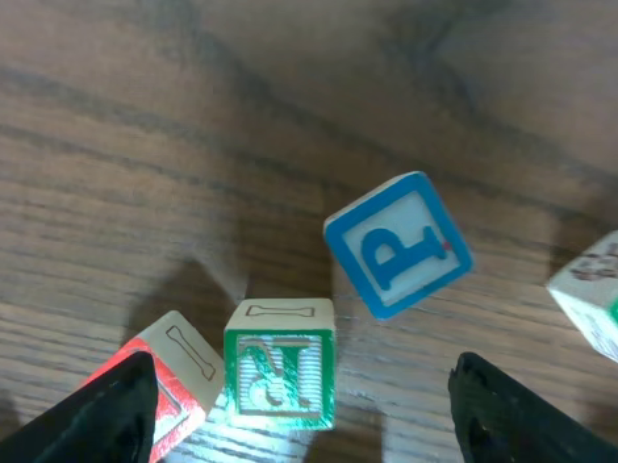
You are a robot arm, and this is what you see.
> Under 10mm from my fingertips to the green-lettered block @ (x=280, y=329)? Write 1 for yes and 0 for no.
0
